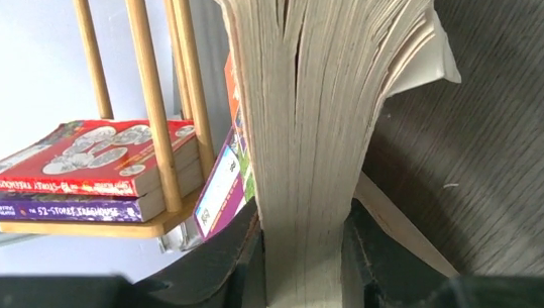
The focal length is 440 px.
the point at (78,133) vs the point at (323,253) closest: the point at (323,253)
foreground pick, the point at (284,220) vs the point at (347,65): the point at (347,65)
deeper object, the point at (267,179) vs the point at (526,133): the point at (526,133)
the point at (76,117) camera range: 31.0 inches
